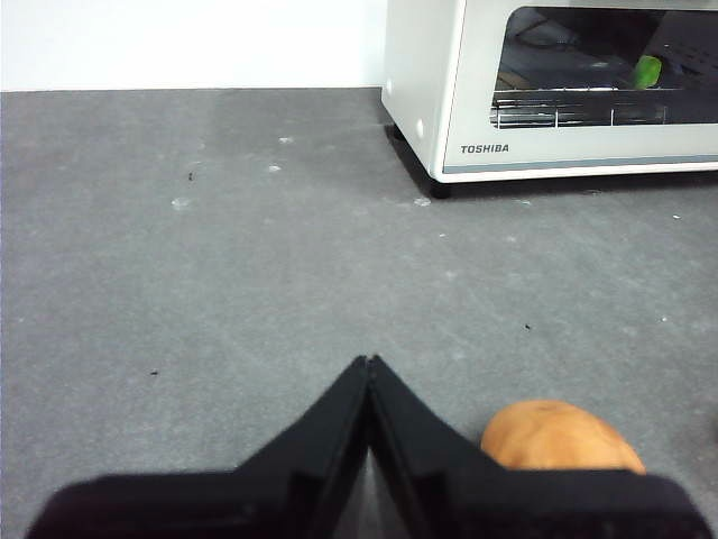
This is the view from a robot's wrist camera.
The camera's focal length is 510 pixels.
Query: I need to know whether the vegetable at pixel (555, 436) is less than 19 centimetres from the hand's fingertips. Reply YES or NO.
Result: YES
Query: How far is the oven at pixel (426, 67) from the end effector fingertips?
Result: The Euclidean distance from the gripper fingertips to the oven at pixel (426, 67) is 35.5 centimetres.
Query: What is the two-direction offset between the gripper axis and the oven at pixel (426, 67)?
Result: To center the oven at pixel (426, 67) on the tool axis, the gripper moves 4.7 centimetres to the right and 8.0 centimetres up.
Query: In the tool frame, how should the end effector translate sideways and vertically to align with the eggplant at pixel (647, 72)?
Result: In the end effector's frame, pointing the fingers straight at the eggplant at pixel (647, 72) calls for a shift of 22.3 centimetres to the right and 7.6 centimetres up.
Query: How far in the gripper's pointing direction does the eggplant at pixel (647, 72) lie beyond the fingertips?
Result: The forward offset of the eggplant at pixel (647, 72) from the gripper's fingertips along the gripper's axis is 33.4 centimetres.
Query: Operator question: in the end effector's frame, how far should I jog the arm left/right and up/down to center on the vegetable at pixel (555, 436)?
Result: The sideways and vertical offset from the gripper's axis to the vegetable at pixel (555, 436) is 6.8 centimetres to the right and 5.1 centimetres down.
